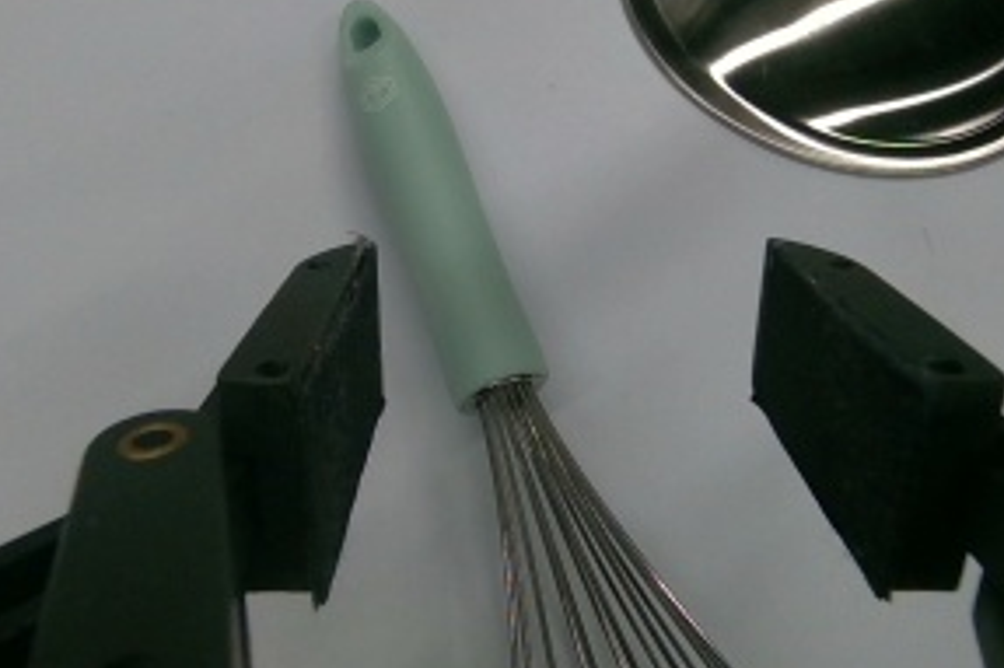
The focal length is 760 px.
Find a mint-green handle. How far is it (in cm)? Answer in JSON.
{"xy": [488, 344], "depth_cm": 16.3}
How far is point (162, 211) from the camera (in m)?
0.205
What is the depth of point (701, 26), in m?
0.231
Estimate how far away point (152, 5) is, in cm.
23.5
